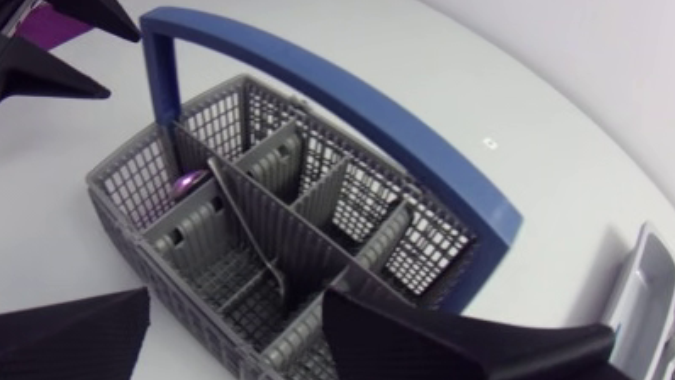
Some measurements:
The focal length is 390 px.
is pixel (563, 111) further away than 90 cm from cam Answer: no
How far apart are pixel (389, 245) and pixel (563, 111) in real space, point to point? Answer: 49.7 cm
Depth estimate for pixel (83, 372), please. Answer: 6.1 cm
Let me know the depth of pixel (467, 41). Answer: 62.9 cm
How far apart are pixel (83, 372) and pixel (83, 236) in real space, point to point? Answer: 30.5 cm
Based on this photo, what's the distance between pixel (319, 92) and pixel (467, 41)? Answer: 59.2 cm
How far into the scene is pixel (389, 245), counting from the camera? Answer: 25.2 cm
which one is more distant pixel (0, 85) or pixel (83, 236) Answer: pixel (83, 236)
